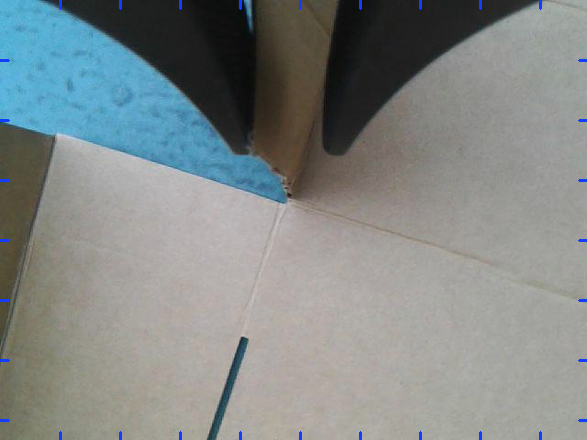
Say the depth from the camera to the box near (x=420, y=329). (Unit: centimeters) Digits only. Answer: 18
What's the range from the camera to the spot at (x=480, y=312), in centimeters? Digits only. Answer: 18
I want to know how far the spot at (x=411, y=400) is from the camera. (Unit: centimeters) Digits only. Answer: 18
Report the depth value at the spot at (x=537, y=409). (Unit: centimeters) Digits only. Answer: 18
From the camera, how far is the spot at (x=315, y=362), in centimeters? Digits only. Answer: 19
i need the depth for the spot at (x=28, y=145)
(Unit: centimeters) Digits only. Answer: 19
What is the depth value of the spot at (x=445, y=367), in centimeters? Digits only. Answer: 18
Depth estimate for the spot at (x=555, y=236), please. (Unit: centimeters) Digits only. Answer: 17
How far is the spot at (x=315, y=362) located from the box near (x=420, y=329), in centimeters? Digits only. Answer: 4
